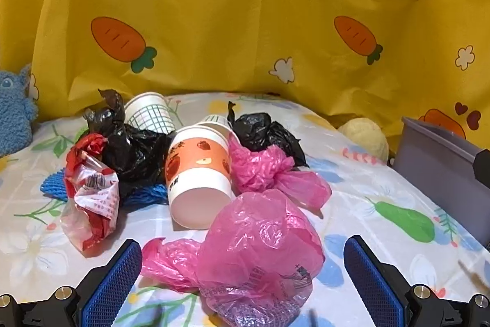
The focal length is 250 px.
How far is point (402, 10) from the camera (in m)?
0.46
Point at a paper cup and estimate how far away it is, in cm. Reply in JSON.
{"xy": [197, 168], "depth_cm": 20.2}
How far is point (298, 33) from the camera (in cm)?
47.1
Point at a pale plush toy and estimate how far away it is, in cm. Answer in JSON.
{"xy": [363, 131], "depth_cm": 49.1}
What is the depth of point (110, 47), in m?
0.42
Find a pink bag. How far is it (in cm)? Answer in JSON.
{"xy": [258, 259], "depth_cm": 11.0}
